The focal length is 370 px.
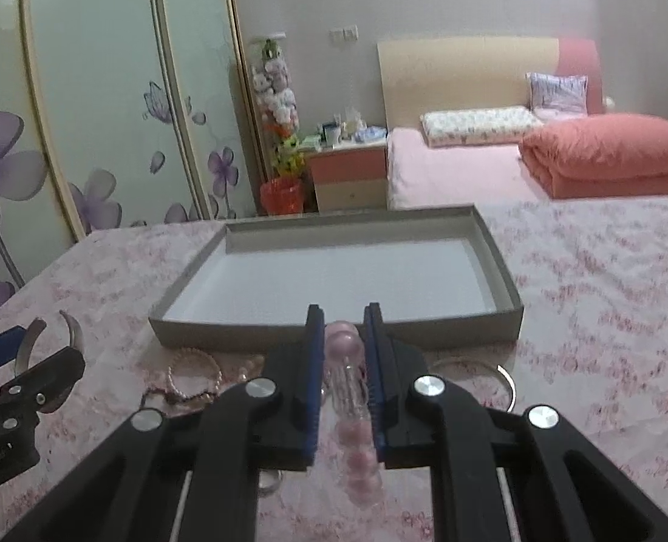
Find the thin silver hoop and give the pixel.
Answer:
(503,375)

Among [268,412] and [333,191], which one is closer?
[268,412]

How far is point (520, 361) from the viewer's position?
257mm

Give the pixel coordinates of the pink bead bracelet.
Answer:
[342, 347]

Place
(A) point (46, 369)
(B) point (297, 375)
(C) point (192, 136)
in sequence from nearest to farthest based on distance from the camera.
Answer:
(B) point (297, 375) → (A) point (46, 369) → (C) point (192, 136)

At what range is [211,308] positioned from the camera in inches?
15.10

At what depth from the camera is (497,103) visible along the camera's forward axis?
6.445 ft

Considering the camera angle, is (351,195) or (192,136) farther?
(351,195)

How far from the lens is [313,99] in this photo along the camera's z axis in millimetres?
2207

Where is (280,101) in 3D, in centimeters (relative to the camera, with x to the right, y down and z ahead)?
(-32.5, -100.7, 205.1)

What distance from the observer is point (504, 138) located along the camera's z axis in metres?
1.68

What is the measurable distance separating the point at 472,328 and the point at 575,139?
1.16 m

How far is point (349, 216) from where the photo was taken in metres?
0.46

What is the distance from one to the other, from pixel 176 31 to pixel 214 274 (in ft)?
5.23

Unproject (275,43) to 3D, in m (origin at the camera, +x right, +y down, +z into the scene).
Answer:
(-0.364, -1.350, 1.916)

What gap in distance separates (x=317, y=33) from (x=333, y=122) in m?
0.60

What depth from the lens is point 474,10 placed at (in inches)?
68.54

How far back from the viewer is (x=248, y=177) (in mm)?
2290

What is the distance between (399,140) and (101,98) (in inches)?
60.54
